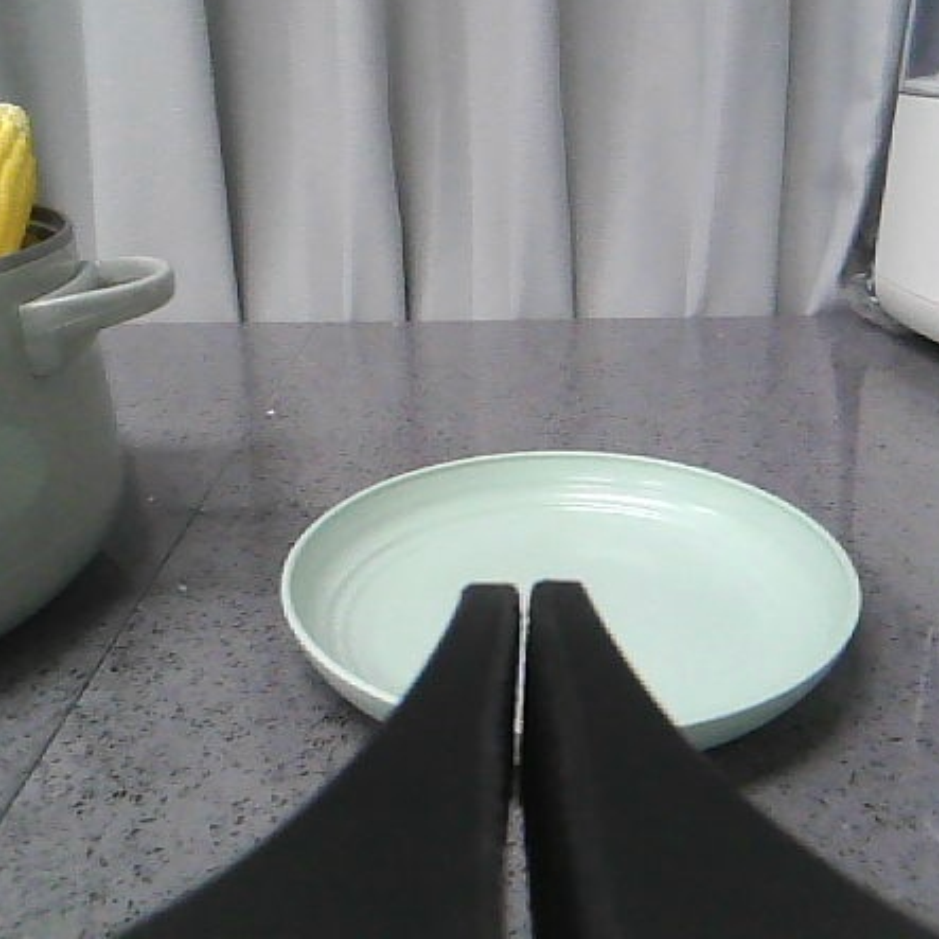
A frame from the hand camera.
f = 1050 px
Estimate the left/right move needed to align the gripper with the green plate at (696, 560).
6.9 cm right.
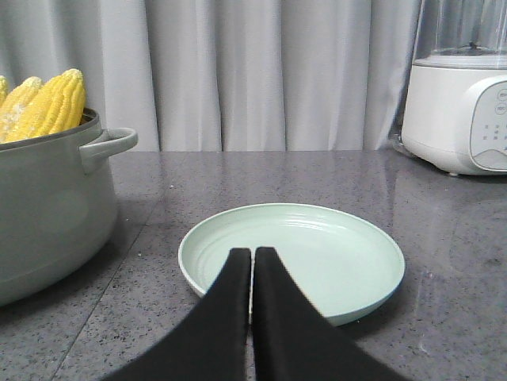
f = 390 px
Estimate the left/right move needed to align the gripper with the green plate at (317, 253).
6.5 cm right.
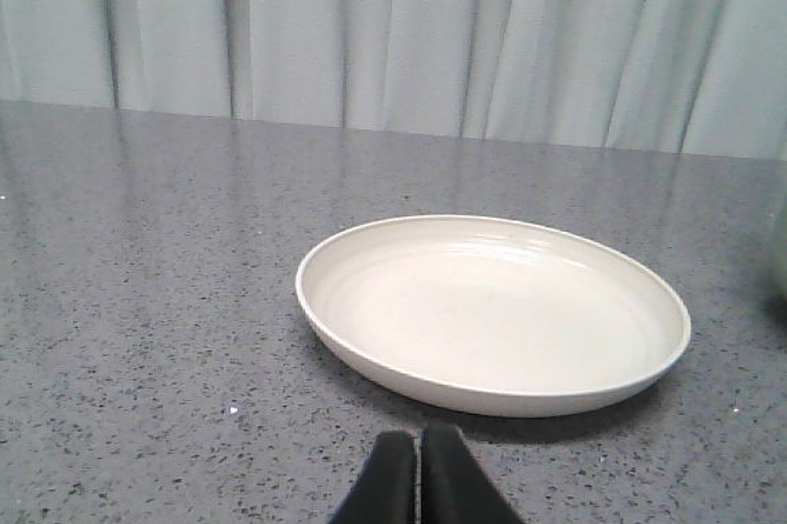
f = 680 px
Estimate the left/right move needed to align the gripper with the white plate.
4.7 cm right.
